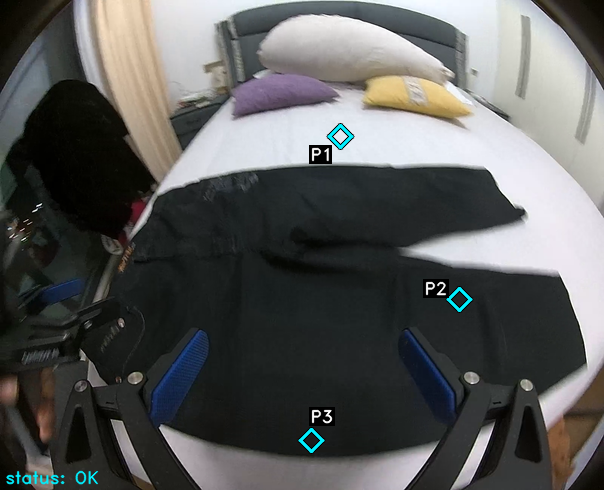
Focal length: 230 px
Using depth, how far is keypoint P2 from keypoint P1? Approximately 46.5 cm
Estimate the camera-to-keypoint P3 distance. Approximately 15.6 cm
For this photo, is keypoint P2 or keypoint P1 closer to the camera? Keypoint P2
